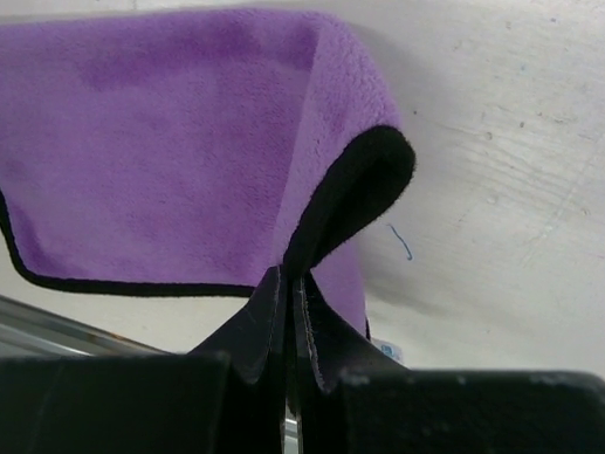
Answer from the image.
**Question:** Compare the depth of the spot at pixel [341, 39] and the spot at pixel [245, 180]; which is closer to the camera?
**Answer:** Pretty sure it's the spot at pixel [341, 39].

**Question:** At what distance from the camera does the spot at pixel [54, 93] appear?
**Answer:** The spot at pixel [54, 93] sits about 8.8 inches away.

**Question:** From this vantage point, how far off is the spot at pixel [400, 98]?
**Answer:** 8.0 inches, roughly.

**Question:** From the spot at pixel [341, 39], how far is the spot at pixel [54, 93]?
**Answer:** My estimate is 5.8 inches.

